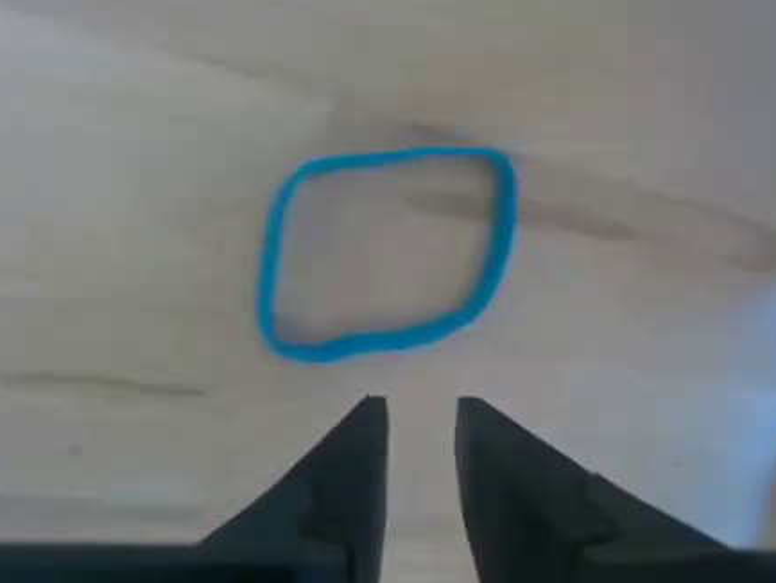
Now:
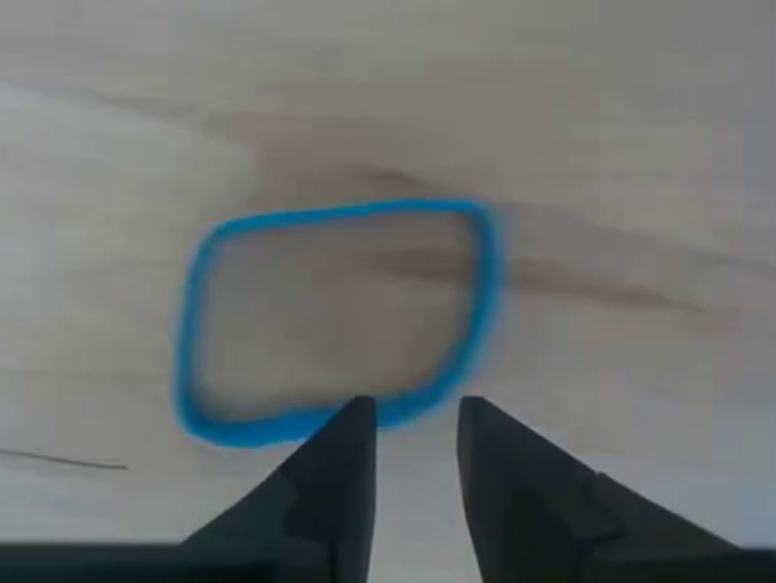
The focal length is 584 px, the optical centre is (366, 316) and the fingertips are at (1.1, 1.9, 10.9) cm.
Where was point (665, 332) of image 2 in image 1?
[635, 261]
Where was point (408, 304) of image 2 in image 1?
[444, 239]
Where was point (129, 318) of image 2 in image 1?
[221, 251]
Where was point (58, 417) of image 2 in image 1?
[154, 345]
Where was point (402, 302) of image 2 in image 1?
[439, 237]
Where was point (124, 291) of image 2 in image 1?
[217, 227]
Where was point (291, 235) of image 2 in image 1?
[354, 178]
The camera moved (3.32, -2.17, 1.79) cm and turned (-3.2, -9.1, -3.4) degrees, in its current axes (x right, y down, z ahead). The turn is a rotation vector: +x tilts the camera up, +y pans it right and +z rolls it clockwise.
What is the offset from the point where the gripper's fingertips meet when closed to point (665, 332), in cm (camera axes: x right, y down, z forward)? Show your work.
Same point in image 1: (635, 261)
Lens distortion: small
Corrected for the turn = (635, 261) rotated by (3.2, 9.1, 3.4) degrees = (764, 242)
Parallax in x = 764 - 665 = 99 px
Pixels from centre = 764 - 366 = 398 px
Depth = (focal length * move right - pixels from centre * move ahead) / parallax = (584 * 3.32 - 398 * 1.79) / 99 = (1938.88 - 712.42) / 99 = 1226.46 / 99 = 12.4 cm
Right of the camera = (x - centre x) * depth / focal length = (665 - 366) * 12.4 / 584 = 6.3 cm
Down from the camera = (y - centre y) * depth / focal length = (332 - 316) * 12.4 / 584 = 0.3 cm
Offset = (right, down, depth) - fingertips = (6.3, 0.3, 12.4) - (1.1, 1.9, 10.9) = (5.2, -1.6, 1.5) cm
If I closed now, would that point be between the fingertips? no
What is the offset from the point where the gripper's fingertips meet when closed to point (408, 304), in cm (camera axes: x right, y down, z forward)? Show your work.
Same point in image 1: (444, 239)
Lens distortion: small
Corrected for the turn = (444, 239) rotated by (3.2, 9.1, 3.4) degrees = (548, 210)
Parallax in x = 548 - 408 = 140 px
Pixels from centre = 548 - 366 = 182 px
Depth = (focal length * move right - pixels from centre * move ahead) / parallax = (584 * 3.32 - 182 * 1.79) / 140 = (1938.88 - 325.78) / 140 = 1613.1 / 140 = 11.5 cm
Right of the camera = (x - centre x) * depth / focal length = (408 - 366) * 11.5 / 584 = 0.8 cm
Down from the camera = (y - centre y) * depth / focal length = (304 - 316) * 11.5 / 584 = -0.2 cm
Offset = (right, down, depth) - fingertips = (0.8, -0.2, 11.5) - (1.1, 1.9, 10.9) = (-0.3, -2.1, 0.6) cm
If I closed now, would that point be between the fingertips? maybe
